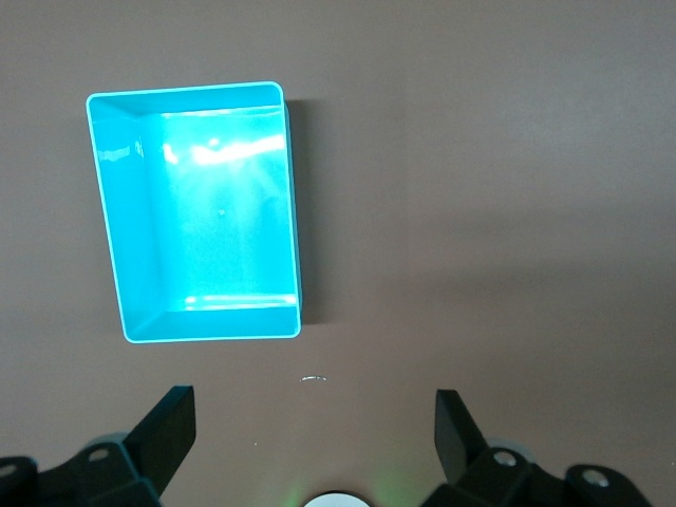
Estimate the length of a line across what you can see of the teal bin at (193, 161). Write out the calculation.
Real span ≈ 32.3 cm
Edge pixels: (185, 88), (203, 339)
Span in the image = sqrt((203 - 185)^2 + (339 - 88)^2) = 252 px
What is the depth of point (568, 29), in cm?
55.4
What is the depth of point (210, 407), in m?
0.68
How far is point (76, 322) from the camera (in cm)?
65.3
